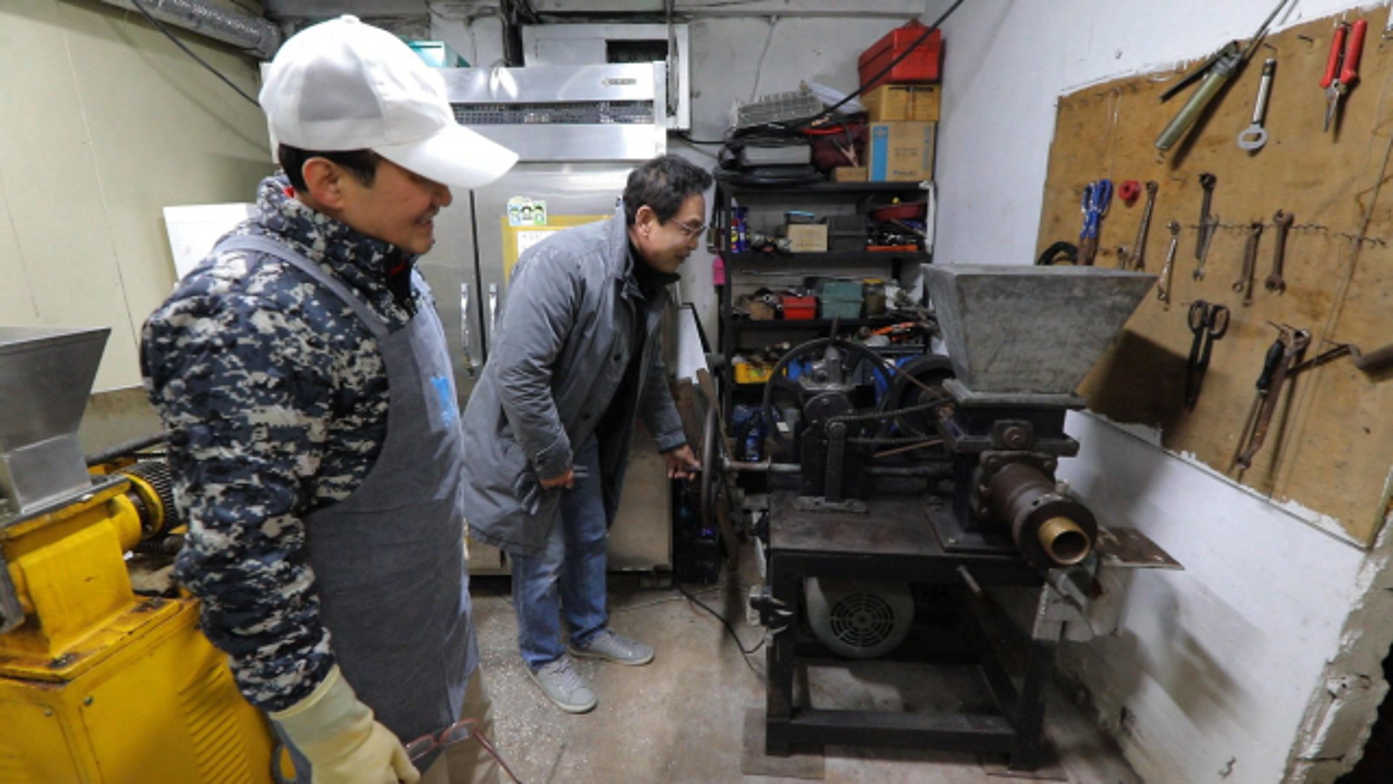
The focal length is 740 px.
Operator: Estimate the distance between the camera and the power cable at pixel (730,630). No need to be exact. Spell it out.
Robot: two hundred twenty-three centimetres
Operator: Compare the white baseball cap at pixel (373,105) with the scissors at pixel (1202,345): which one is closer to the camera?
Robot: the white baseball cap
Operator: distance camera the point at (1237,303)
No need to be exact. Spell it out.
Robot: one hundred thirty-eight centimetres
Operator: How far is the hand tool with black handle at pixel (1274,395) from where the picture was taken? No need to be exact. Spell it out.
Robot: one hundred thirty centimetres
